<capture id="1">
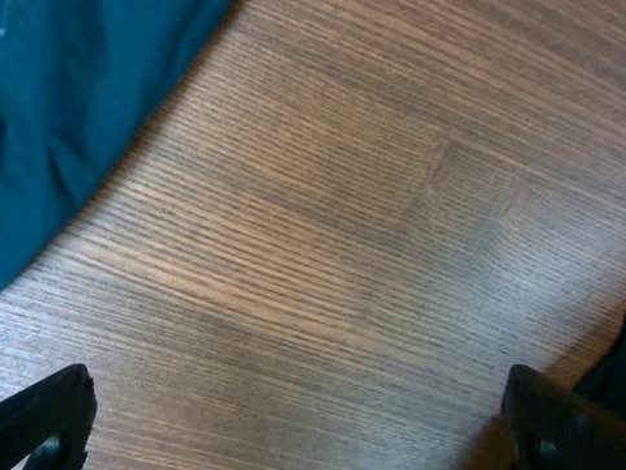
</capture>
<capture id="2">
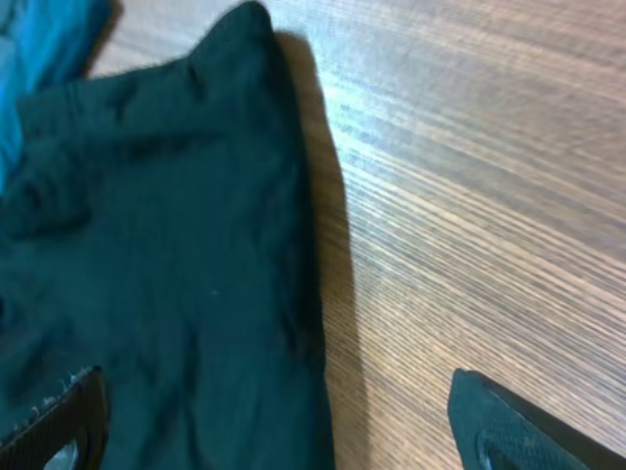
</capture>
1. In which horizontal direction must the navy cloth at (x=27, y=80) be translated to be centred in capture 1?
right
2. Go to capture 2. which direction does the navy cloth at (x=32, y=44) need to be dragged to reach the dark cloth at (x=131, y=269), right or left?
right
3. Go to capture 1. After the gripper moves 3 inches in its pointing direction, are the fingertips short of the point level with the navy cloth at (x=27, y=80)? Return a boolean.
false
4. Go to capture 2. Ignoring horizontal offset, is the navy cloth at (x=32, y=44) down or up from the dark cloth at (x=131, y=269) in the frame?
up
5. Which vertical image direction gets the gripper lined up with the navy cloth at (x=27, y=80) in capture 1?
up
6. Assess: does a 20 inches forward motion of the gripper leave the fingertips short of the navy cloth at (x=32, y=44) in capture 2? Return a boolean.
false
